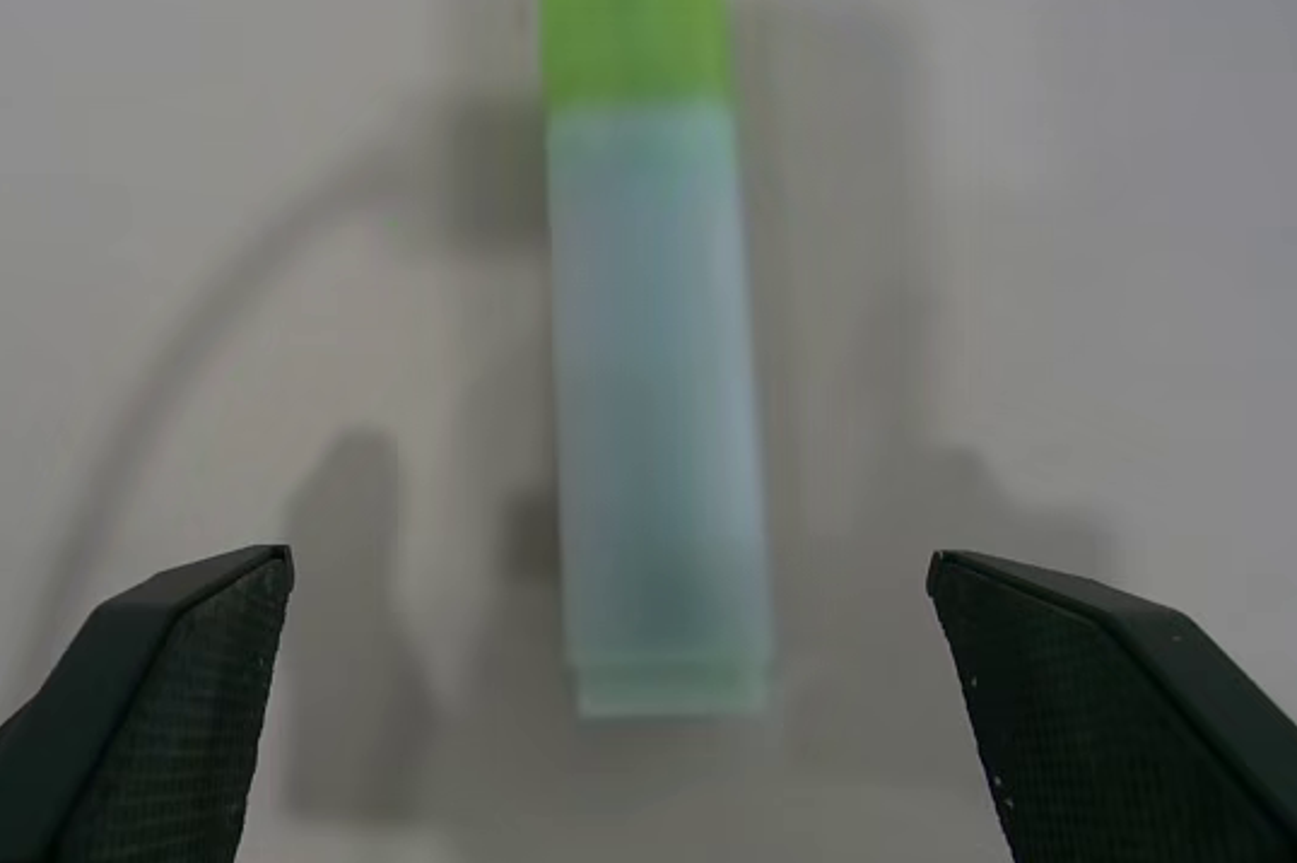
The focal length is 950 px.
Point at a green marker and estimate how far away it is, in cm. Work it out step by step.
Pixel: (652, 425)
Edge pixels: (553, 320), (748, 312)
Apparent size = √((748 − 553)² + (320 − 312)²) = 195 px
True size ≈ 2.6 cm
Distance = focal length × true size ÷ apparent size = 950 × 2.6 ÷ 195 = 12.7 cm
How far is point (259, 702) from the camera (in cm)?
9.4
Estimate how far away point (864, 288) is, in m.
0.128
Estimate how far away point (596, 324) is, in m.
0.124
